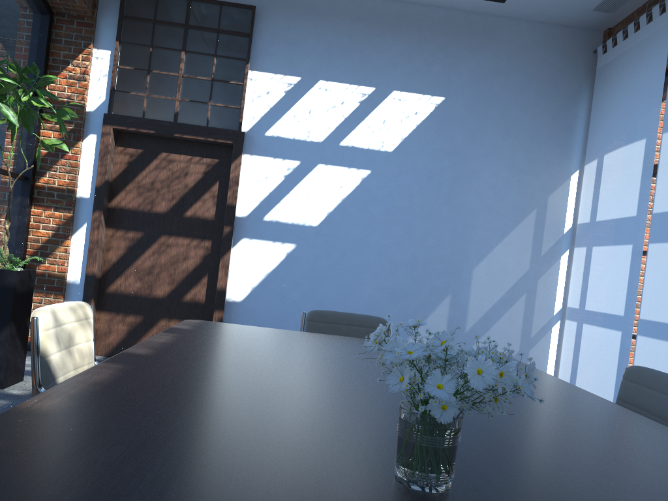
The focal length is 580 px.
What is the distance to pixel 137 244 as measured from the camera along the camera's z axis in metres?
5.91

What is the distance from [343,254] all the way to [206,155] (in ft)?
5.70

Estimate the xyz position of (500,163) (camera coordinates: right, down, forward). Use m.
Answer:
(1.74, -1.16, 6.07)

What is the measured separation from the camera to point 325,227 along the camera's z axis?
597 centimetres

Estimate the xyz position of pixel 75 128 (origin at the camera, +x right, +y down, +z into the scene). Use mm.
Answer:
(-2571, -1439, 5746)

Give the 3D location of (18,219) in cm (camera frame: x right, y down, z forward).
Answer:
(-308, -53, 565)

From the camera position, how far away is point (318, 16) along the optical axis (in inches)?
233

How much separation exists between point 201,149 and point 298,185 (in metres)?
1.06

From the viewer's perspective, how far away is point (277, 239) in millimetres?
5942

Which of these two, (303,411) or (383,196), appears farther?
(383,196)

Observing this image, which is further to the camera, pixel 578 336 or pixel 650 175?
pixel 578 336

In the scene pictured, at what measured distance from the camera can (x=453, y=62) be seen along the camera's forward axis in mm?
6016

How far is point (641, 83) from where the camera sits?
5134 mm

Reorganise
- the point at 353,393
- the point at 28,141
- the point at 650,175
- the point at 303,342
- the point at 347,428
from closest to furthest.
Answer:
the point at 347,428, the point at 353,393, the point at 303,342, the point at 650,175, the point at 28,141

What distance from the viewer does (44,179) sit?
5.73 meters

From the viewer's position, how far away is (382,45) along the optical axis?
5.97 meters

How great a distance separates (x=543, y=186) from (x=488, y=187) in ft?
1.95

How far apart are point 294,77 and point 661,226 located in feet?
12.0

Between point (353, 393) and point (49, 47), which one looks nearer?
point (353, 393)

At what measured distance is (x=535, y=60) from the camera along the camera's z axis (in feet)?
19.9

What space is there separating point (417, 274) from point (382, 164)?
3.97 ft

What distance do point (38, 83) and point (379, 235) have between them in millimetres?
3330

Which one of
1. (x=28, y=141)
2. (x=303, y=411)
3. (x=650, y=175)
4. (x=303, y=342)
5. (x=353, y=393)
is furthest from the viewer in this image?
(x=28, y=141)
